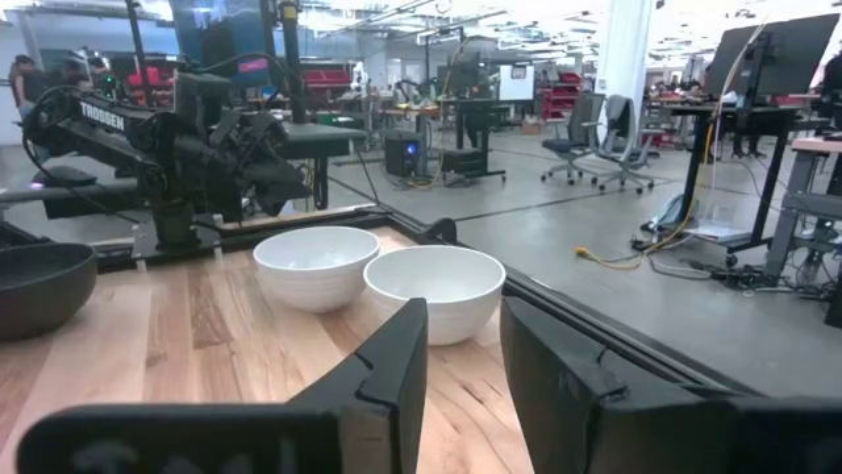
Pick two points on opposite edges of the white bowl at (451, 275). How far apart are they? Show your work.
True size ~ 12.1 cm
Edges: (372, 294), (499, 294)
Size in the image = 499 - 372 = 127 px
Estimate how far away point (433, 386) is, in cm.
38.7
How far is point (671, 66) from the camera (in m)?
4.185
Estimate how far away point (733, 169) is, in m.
3.085
